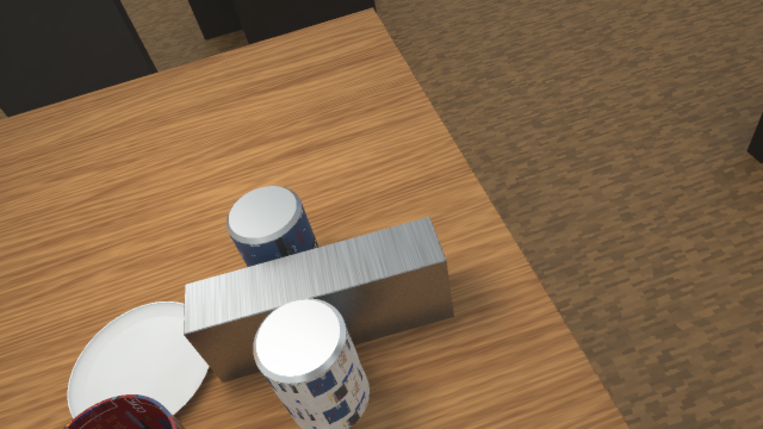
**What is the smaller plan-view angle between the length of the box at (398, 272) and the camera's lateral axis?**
approximately 13°

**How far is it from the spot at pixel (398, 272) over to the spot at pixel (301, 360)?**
approximately 11 cm

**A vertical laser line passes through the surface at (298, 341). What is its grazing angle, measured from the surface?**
approximately 90°

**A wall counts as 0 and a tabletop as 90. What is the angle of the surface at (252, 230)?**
approximately 90°

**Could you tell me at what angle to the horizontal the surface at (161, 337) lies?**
approximately 0°

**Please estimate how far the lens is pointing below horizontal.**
approximately 47°

